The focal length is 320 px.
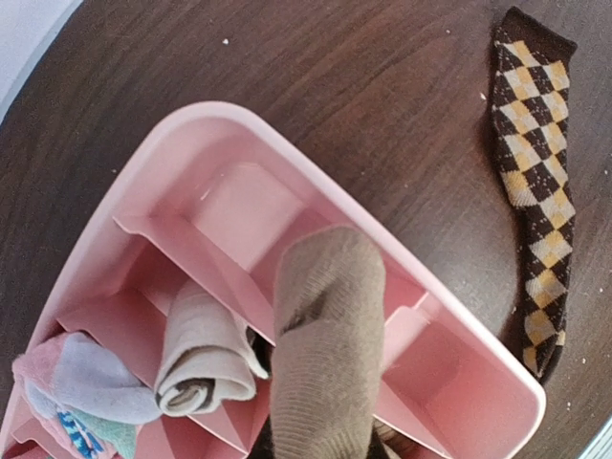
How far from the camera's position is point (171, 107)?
0.178 m

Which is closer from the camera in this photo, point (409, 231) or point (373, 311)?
point (373, 311)

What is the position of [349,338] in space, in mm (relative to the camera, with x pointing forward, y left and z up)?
(70, -8, -22)

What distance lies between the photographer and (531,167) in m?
0.178

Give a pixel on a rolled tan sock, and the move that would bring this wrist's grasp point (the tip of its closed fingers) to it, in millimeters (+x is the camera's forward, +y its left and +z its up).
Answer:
[325,344], offset (-24, -1, 29)

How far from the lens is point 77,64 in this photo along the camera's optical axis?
0.168 m

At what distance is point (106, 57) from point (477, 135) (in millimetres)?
265

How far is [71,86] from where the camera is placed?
169 mm

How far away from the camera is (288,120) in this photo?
185mm

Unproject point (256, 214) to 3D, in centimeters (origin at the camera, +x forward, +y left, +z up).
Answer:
(18.8, 3.4, 1.5)

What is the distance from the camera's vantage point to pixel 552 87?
188 millimetres

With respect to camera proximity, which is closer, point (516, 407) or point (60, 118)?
point (516, 407)

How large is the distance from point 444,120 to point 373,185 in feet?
0.219

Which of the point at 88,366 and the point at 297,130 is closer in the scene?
the point at 88,366

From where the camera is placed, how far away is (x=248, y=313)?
0.439 ft

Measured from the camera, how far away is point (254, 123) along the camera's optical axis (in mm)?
103

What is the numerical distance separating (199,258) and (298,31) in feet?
0.503

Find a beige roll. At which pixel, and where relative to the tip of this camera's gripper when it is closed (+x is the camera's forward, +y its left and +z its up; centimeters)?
[196, 359], offset (2.0, 4.6, 0.7)

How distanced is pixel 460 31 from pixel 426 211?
13.9 cm
